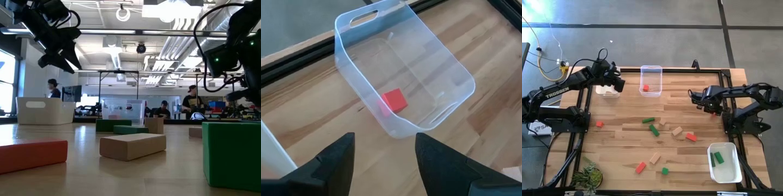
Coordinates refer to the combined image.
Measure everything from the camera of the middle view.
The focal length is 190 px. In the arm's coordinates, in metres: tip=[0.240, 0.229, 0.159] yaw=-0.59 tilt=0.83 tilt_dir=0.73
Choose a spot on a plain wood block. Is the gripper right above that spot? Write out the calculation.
Plain wood block: at (520, 173)
Where the gripper would land: (345, 177)
Error right in the picture ≈ 0.281 m
Error up in the picture ≈ 0.009 m
Picture right, in the arm's axes = (cos(yaw), sin(yaw)) = (cos(-0.59), sin(-0.59)) = (0.831, -0.556)
Picture up, in the arm's axes = (-sin(yaw), cos(yaw)) = (0.556, 0.831)
Move = error right × picture right + error up × picture up = 0.281 × (0.831, -0.556) + 0.009 × (0.556, 0.831) = (0.239, -0.149) m
Goal = tip + move = (0.240, 0.229) + (0.239, -0.149) = (0.479, 0.080) m
Distance to move = √(0.239² + (-0.149)²) = 0.282 m
Lined up (within 0.02 m)? 0.282 ≥ 0.02, so no
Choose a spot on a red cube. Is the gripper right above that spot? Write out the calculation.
Red cube: at (393, 101)
Where the gripper would land: (345, 177)
Error right in the picture ≈ 0.063 m
Error up in the picture ≈ 0.107 m
Picture right, in the arm's axes = (cos(yaw), sin(yaw)) = (cos(-0.59), sin(-0.59)) = (0.831, -0.556)
Picture up, in the arm's axes = (-sin(yaw), cos(yaw)) = (0.556, 0.831)
Move = error right × picture right + error up × picture up = 0.063 × (0.831, -0.556) + 0.107 × (0.556, 0.831) = (0.112, 0.054) m
Goal = tip + move = (0.240, 0.229) + (0.112, 0.054) = (0.352, 0.283) m
Distance to move = √(0.112² + 0.054²) = 0.124 m
Lined up (within 0.02 m)? 0.124 ≥ 0.02, so no
